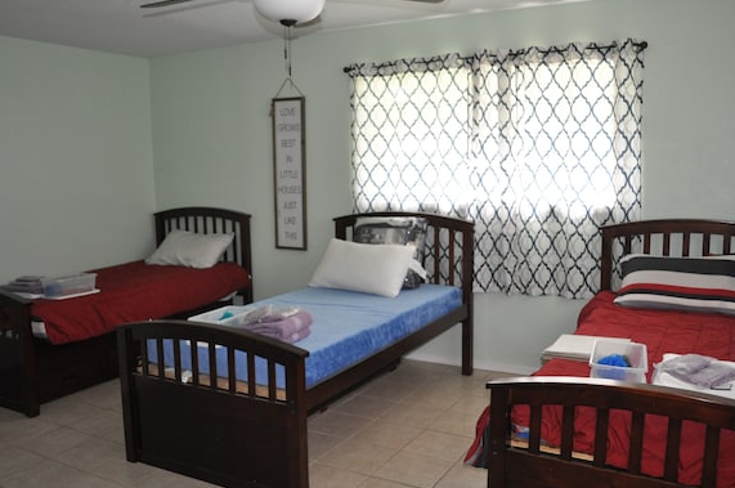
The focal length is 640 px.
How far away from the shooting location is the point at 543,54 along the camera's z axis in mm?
3983

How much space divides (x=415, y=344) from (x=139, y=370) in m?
1.49

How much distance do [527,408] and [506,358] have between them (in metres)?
2.23

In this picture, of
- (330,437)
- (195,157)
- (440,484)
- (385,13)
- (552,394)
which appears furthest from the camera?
(195,157)

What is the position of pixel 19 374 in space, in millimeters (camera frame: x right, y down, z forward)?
(-2057, 769, 3818)

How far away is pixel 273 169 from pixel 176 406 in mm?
2557

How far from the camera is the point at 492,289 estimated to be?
4.32 m

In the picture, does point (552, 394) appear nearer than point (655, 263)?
Yes

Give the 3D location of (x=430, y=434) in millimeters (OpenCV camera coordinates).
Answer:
(342, 1031, 3450)

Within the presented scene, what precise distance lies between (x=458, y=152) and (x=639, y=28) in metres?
1.33

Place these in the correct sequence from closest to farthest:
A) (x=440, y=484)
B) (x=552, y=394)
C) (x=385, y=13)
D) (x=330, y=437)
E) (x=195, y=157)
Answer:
(x=552, y=394), (x=440, y=484), (x=330, y=437), (x=385, y=13), (x=195, y=157)

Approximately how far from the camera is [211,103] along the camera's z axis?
5409 millimetres

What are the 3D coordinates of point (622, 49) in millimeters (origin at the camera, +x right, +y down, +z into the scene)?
(1523, -1162, 3764)

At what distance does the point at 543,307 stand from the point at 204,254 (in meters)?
2.62

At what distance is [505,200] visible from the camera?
4.18m

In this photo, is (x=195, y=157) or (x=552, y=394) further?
(x=195, y=157)

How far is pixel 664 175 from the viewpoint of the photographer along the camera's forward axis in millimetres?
3788

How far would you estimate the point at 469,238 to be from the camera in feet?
13.9

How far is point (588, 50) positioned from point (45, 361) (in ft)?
12.5

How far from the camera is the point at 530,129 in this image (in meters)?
4.09

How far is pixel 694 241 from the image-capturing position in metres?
3.74

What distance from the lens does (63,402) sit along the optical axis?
404 centimetres

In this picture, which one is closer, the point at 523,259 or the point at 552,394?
the point at 552,394
